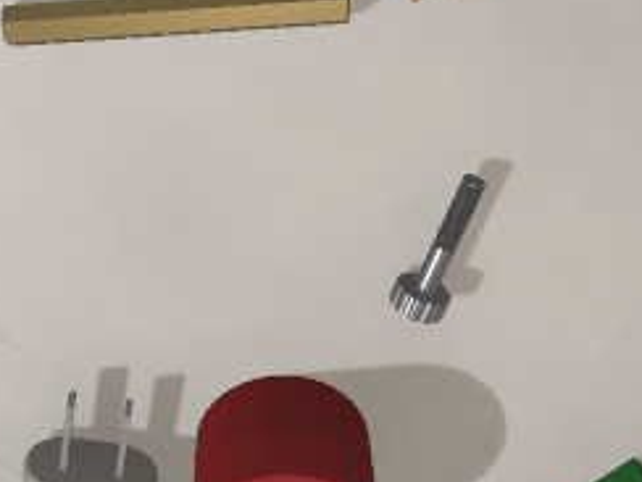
Operator: Find the depth of the point at column 230, row 43. Measure in meters. Tell me briefly.
Robot: 0.232m, roughly.
Operator: Which one is deeper in the image, the point at column 69, row 3 or the point at column 264, row 267? Tell me briefly.
Robot: The point at column 264, row 267, by depth.
Operator: Find the distance between the point at column 511, row 188 and the camera. Measure in meters. Tell me briefly.
Robot: Roughly 0.252m.
